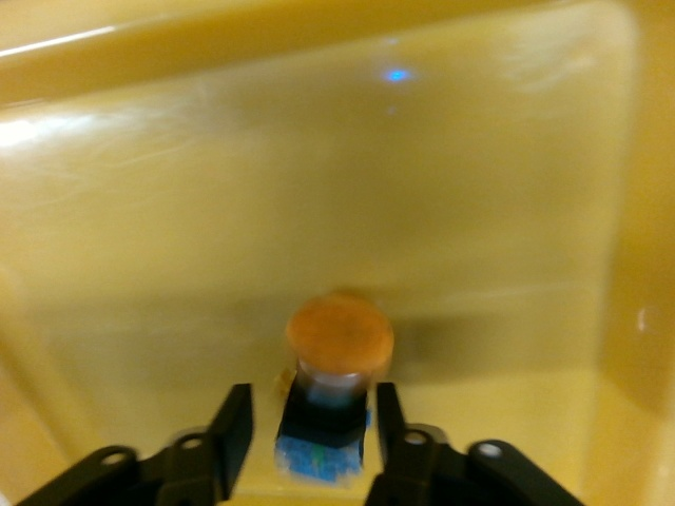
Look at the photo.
**Question:** How far away does the spot at (326, 146) sit from the point where this was shot? Give it in mm. Answer in a sentence.
**Answer:** Relative to the camera, the spot at (326, 146) sits at a depth of 136mm.

**Question:** i need the depth for the spot at (10, 290)
Give it in mm. Answer in a sentence.
**Answer:** The z-distance from the camera to the spot at (10, 290) is 190mm.

**Question:** I'd like the distance from the camera to the yellow button at (338, 359). Give it in mm. Answer in a sentence.
**Answer:** The yellow button at (338, 359) is at a depth of 141mm.

**Question:** How distant is the yellow button at (338, 359) from the spot at (368, 473)? Give it in mm. Answer in a sentence.
**Answer:** The distance from the spot at (368, 473) to the yellow button at (338, 359) is 102mm.

**Question:** The spot at (45, 118) is it farther from camera than the spot at (627, 155)? Write 1 for yes and 0 for no.
**Answer:** 1

